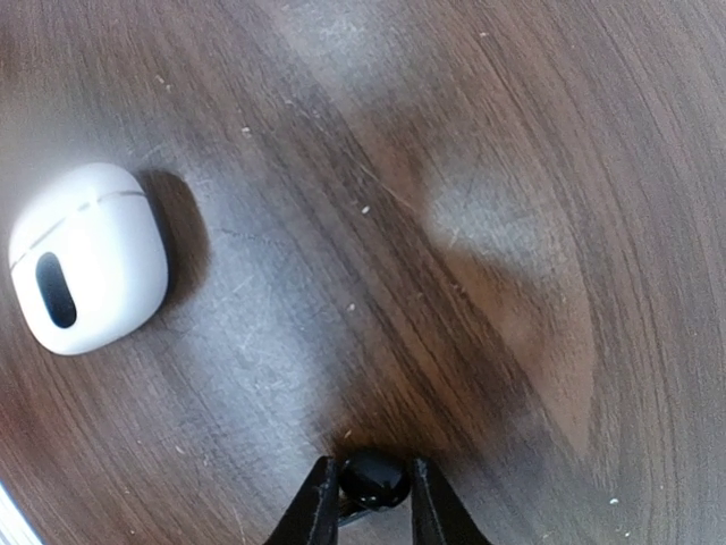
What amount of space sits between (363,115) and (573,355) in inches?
3.06

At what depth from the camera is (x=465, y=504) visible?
0.093 meters

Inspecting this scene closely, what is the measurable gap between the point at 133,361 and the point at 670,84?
173 millimetres

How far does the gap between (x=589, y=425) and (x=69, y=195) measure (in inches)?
5.70

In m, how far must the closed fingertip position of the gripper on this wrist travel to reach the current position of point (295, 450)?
0.022

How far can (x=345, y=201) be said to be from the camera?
0.087 m

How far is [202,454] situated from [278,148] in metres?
0.090

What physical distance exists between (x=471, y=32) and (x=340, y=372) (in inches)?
3.52

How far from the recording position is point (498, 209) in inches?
3.29

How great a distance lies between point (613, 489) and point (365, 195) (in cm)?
11.4

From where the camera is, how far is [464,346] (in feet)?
0.289

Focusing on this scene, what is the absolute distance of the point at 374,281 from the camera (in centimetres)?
8.8

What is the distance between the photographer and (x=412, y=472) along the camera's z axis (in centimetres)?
8.9

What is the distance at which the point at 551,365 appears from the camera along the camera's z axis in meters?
0.086

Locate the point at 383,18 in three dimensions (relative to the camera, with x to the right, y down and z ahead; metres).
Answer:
(0.004, -0.061, 0.080)

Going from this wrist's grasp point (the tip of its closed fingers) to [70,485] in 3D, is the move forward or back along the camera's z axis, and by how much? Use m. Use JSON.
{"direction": "forward", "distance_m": 0.018}

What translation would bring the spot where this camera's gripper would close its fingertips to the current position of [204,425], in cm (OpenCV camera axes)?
(-4.9, -1.0, 0.5)

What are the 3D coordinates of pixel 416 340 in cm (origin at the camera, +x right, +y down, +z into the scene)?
(1.1, 1.6, 8.9)

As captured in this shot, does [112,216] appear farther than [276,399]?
No

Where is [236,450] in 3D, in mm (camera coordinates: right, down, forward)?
(-38, 51, 97)

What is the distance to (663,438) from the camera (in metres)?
0.085

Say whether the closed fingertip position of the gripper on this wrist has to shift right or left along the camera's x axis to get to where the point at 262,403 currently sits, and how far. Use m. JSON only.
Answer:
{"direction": "left", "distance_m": 0.029}

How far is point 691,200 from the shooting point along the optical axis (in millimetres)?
77
